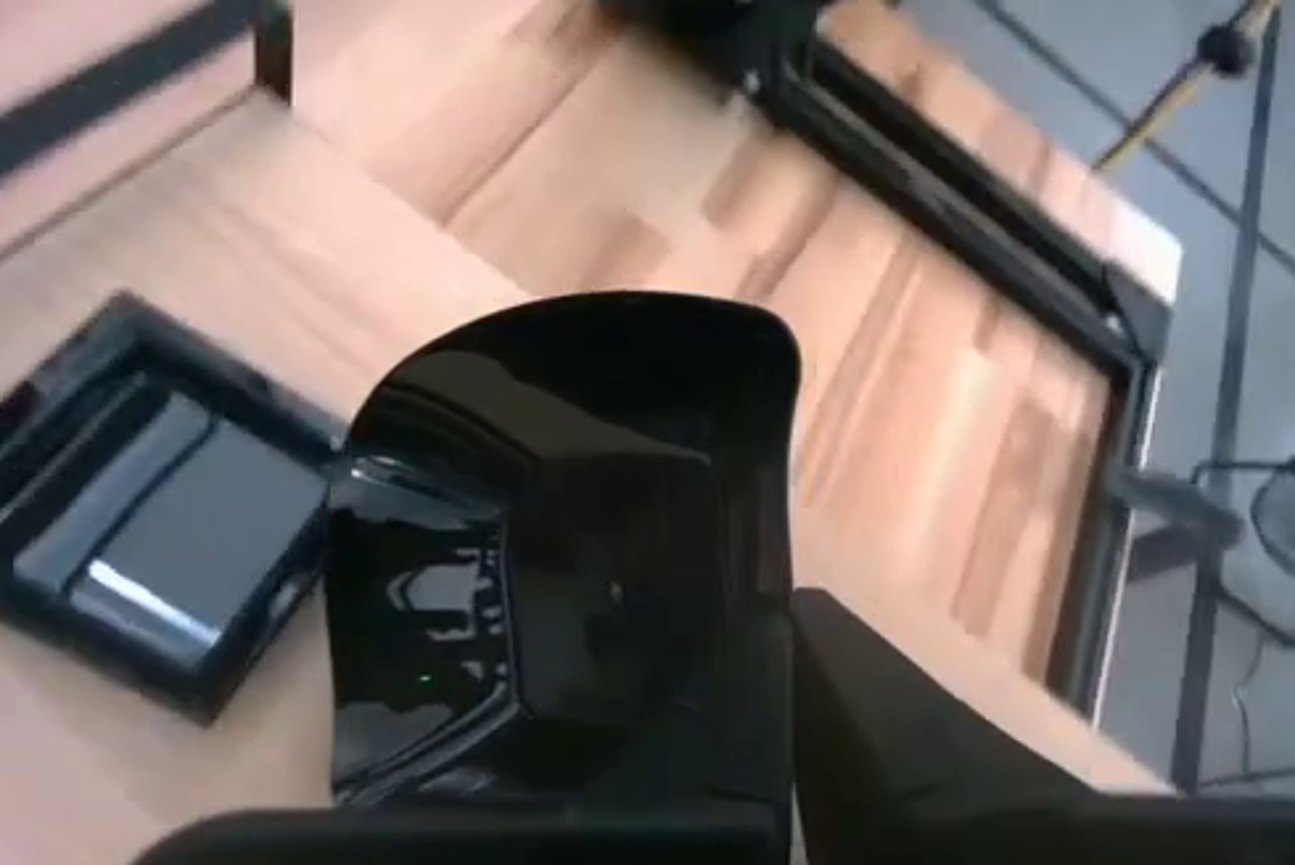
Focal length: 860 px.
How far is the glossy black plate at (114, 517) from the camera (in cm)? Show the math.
Actual size ~ 6.3 cm
Opposite edges: (38, 636), (217, 349)
Size in pixels = sqrt((217 - 38)**2 + (636 - 349)**2) = 338 px
Distance from the camera = focal length * actual size / size in pixels = 860 * 6.3 / 338 = 16.0 cm
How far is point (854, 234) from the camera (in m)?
0.522
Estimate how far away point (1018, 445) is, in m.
0.515
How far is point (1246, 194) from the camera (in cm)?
263.1
